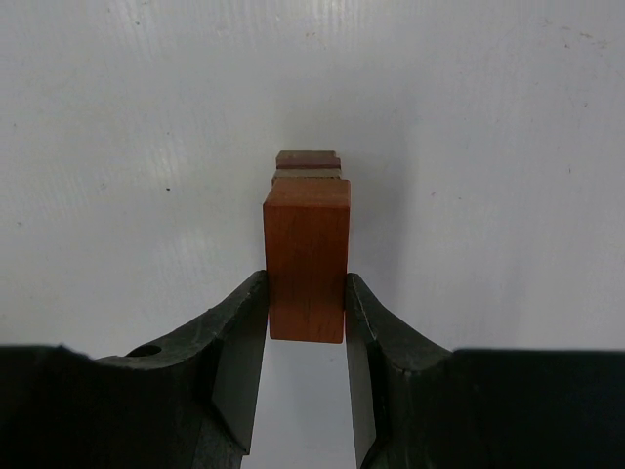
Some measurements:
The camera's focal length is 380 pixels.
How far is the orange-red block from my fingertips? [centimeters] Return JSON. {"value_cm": 1.2}
